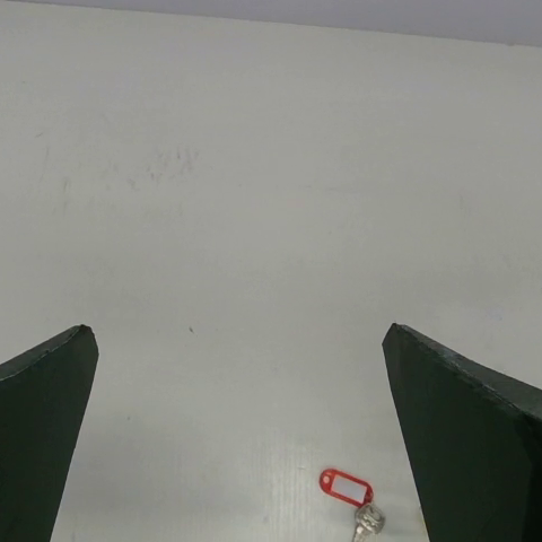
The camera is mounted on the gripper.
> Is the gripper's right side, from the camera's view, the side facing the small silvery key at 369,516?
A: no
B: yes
B
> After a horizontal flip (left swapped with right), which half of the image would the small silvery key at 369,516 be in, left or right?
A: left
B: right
A
